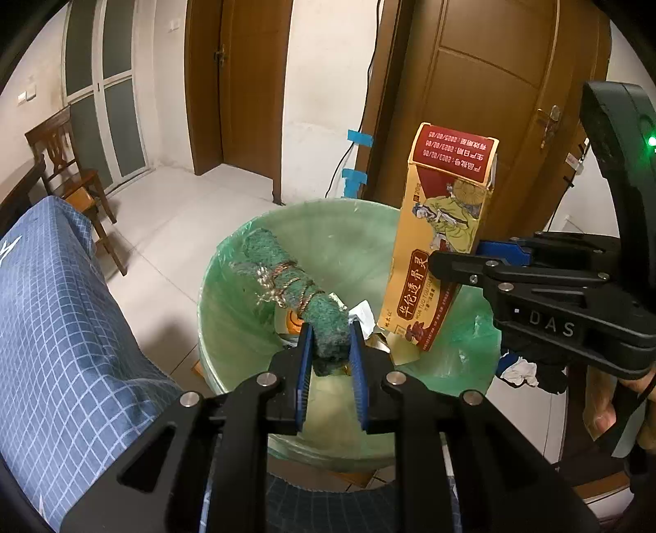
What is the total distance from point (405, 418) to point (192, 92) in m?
2.050

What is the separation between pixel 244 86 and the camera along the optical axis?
1323 mm

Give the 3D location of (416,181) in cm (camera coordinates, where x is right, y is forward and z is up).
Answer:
(5.8, 15.4, 6.1)

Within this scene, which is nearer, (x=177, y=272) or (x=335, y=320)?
(x=335, y=320)

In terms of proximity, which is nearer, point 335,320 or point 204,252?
point 335,320

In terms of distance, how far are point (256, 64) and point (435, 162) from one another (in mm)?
1730

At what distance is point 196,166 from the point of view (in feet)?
5.587

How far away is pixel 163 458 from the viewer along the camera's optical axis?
0.140 ft

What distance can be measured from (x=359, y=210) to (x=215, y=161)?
6.699 ft

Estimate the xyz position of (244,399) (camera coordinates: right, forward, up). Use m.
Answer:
(-0.025, 0.065, -0.038)

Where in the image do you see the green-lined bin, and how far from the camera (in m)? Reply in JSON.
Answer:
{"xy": [226, 259], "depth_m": 0.171}

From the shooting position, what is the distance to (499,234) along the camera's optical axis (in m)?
1.131

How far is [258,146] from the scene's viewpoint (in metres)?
1.625

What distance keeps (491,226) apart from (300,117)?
45.16 inches

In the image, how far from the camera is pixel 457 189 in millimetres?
135

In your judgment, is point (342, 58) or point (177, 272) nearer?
point (342, 58)

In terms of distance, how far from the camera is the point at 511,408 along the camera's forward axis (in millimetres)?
692

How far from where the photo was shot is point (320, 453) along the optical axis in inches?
3.71
